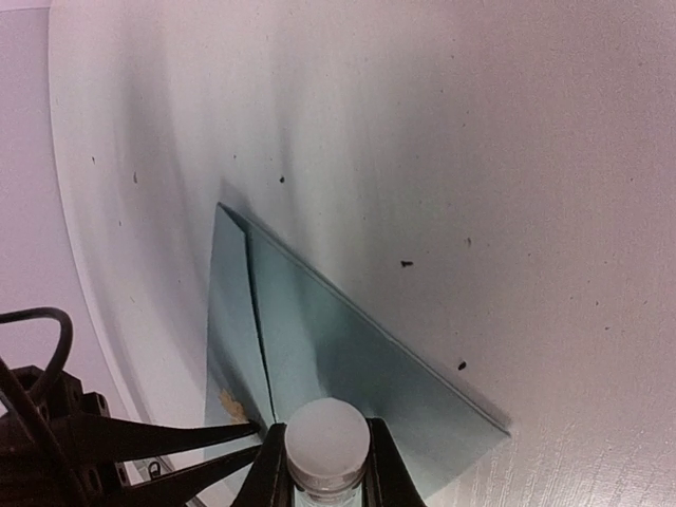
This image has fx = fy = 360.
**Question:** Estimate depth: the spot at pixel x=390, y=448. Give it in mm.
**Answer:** Roughly 77 mm from the viewpoint.

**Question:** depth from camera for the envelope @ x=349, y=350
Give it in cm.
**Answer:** 10.1 cm from the camera.

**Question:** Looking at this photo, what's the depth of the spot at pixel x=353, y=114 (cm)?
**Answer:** It's 7.9 cm away.

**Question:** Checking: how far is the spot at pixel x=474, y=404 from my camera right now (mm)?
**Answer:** Estimated at 77 mm.

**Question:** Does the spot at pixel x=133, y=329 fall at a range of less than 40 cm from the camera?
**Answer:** Yes

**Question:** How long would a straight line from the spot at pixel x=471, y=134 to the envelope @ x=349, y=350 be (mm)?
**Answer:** It's about 66 mm.

